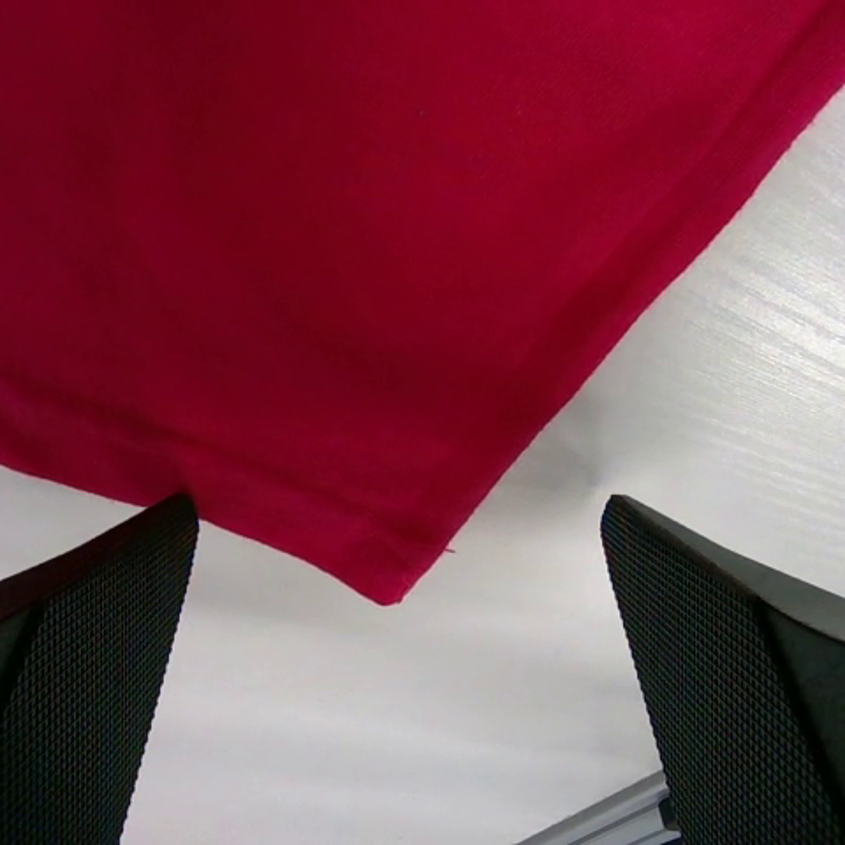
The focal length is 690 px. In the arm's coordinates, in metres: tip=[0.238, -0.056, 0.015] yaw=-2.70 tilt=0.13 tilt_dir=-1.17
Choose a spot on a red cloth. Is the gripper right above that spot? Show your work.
Red cloth: at (284, 263)
Going straight down, the gripper lands at: (398, 510)
Gap right in the picture ≈ -0.018 m
Gap up in the picture ≈ 0.060 m
Picture right, in the arm's axes = (cos(yaw), sin(yaw)) = (cos(-2.70), sin(-2.70)) = (-0.904, -0.427)
Picture up, in the arm's axes = (-sin(yaw), cos(yaw)) = (0.427, -0.904)
Move = gap right × picture right + gap up × picture up = -0.018 × (-0.904, -0.427) + 0.060 × (0.427, -0.904) = (0.042, -0.047) m
Goal = tip + move = (0.238, -0.056) + (0.042, -0.047) = (0.280, -0.103) m
Distance to move = √(0.042² + (-0.047)²) = 0.063 m
Lined up (within 0.02 m)? 0.063 ≥ 0.02, so no
